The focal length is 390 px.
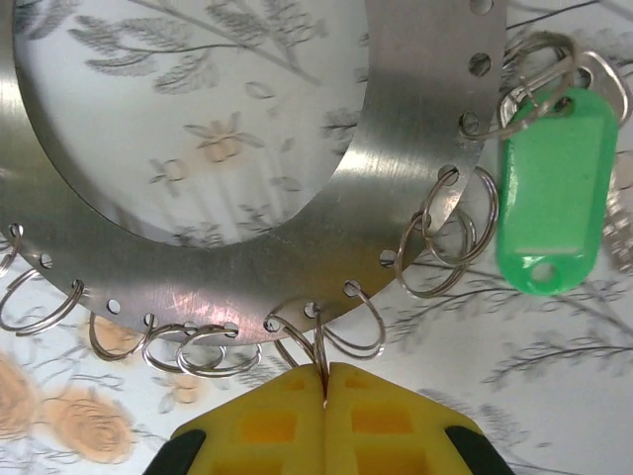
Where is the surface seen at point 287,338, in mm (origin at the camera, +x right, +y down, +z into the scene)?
(-9, 29, 110)

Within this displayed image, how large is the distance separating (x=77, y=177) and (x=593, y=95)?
0.417 ft

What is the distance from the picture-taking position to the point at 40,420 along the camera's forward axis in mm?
132

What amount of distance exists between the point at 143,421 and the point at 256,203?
85 millimetres

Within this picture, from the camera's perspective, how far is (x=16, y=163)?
0.102m

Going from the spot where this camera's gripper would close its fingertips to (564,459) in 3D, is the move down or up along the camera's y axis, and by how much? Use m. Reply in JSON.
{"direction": "down", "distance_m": 0.029}

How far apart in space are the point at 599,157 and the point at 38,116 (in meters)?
0.137

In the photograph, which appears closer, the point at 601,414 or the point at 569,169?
the point at 569,169

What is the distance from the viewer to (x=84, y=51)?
0.313 ft

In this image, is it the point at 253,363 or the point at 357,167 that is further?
the point at 253,363

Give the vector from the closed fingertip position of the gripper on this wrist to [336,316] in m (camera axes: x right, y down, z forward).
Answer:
(0.003, -0.015, 0.008)

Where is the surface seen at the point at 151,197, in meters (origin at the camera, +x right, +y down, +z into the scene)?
(-0.045, -0.011, 0.104)

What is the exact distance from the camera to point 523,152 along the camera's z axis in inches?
3.31

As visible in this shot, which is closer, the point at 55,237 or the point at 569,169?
the point at 569,169

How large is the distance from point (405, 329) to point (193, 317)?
0.058 m

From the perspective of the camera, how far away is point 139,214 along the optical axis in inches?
4.16

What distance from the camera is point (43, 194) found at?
10.3 centimetres

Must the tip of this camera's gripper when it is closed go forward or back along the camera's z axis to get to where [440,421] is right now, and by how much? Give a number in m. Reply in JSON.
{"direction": "back", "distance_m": 0.029}

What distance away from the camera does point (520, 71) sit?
3.30 inches

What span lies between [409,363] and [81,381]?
10.5cm

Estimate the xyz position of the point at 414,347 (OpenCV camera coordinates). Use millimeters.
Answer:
(26, 31, 107)

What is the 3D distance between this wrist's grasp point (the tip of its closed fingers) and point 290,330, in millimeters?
17

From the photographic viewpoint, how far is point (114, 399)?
0.411 feet

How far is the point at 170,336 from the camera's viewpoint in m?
0.110

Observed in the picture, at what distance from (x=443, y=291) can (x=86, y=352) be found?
0.111m
